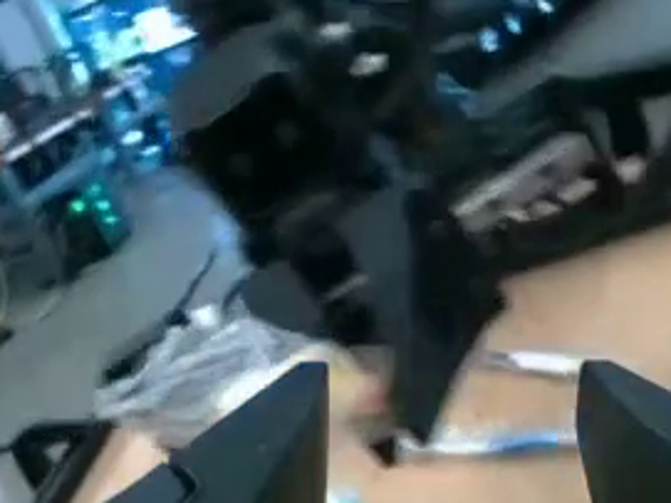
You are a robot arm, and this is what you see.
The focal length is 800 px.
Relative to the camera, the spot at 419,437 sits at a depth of 193 millimetres.
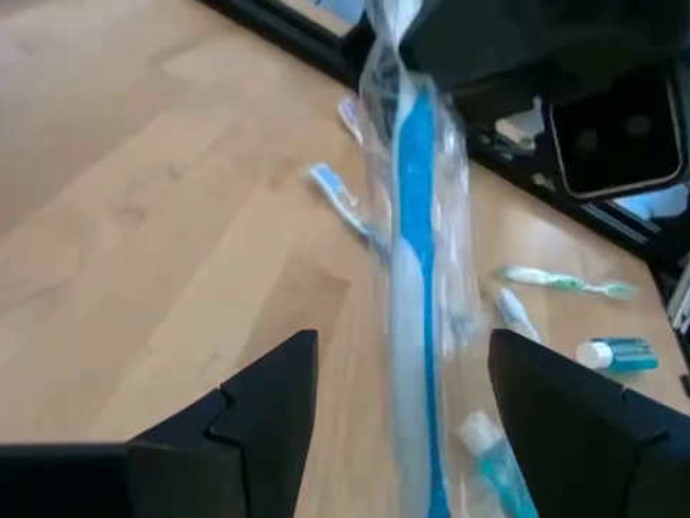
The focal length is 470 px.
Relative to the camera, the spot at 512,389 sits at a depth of 92 millimetres.
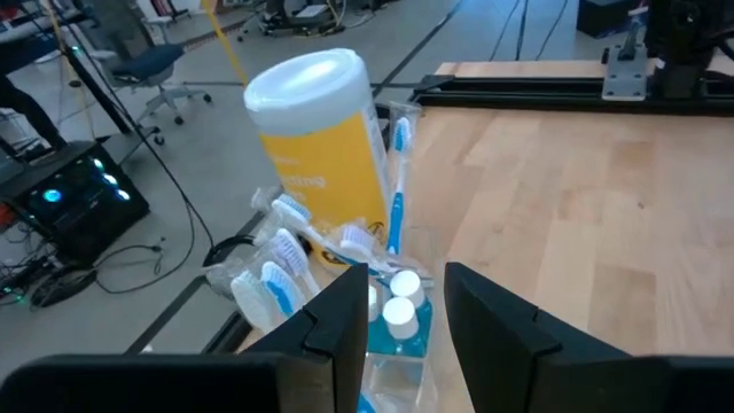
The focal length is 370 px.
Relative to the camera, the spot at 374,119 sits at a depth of 326 millimetres.
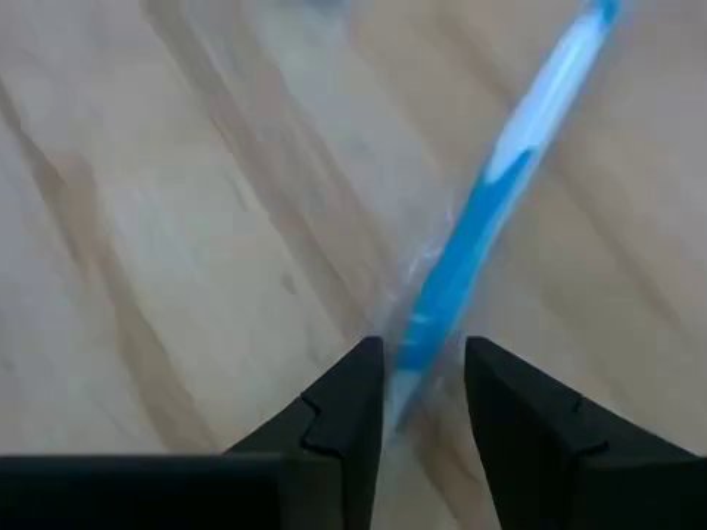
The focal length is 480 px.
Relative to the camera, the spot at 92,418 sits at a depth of 112 millimetres.
